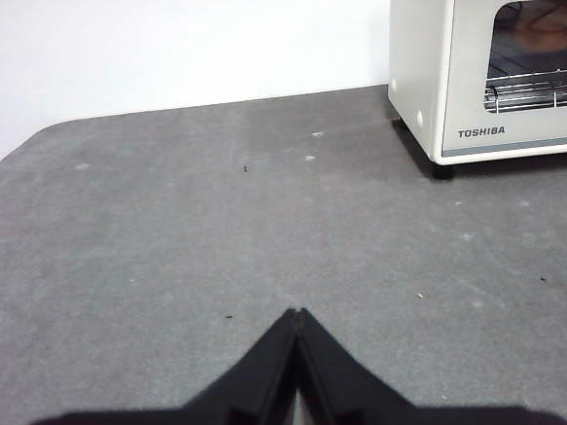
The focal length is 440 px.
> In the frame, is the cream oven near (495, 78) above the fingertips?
Yes.
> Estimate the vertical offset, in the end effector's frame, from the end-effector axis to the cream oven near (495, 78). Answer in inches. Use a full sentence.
In the end effector's frame, the vertical correction needed to align with the cream oven near (495, 78) is 2.5in up.
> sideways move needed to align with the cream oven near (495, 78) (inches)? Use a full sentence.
To be in line with the cream oven near (495, 78), the fingertips should slide 6.4in to the right.
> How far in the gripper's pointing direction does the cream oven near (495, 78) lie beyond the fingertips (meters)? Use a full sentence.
Only counting the approach direction, the cream oven near (495, 78) is forward of the fingertip plane by 0.282m.
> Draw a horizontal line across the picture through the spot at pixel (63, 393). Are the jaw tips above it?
Yes.
